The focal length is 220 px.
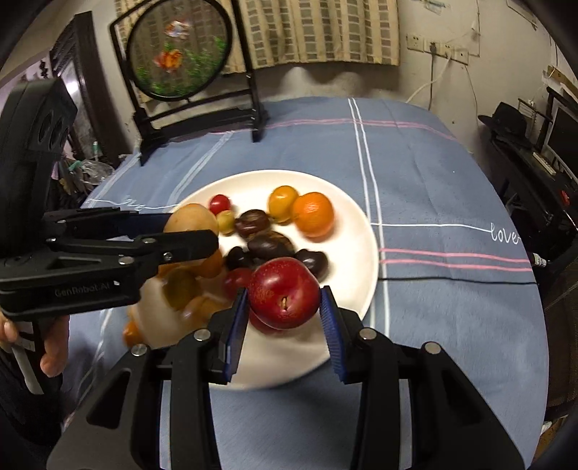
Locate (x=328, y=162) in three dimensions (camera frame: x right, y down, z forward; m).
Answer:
(0.065, -0.114, 0.326)

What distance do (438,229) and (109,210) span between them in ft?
1.038

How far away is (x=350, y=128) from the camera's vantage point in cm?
38.6

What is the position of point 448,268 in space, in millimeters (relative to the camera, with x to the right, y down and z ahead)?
(163, 32, 178)

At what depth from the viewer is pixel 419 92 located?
739 mm

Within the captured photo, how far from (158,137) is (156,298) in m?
0.516

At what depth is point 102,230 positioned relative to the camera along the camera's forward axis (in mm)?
120

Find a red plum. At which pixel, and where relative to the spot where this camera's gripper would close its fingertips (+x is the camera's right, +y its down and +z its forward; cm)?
(283, 291), offset (-0.3, -1.0, -2.5)

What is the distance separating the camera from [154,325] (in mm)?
174

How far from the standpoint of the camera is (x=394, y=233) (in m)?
0.222

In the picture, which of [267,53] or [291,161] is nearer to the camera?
[291,161]

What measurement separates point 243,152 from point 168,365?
41.2 cm

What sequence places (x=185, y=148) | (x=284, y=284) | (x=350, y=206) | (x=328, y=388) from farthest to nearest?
(x=185, y=148), (x=350, y=206), (x=328, y=388), (x=284, y=284)

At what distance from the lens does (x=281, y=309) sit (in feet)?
0.337

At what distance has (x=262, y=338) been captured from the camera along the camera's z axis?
17.5cm

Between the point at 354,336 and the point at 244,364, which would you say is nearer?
the point at 354,336

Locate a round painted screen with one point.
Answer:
(178, 54)

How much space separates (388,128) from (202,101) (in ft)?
1.394

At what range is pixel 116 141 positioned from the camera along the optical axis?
118.0 cm
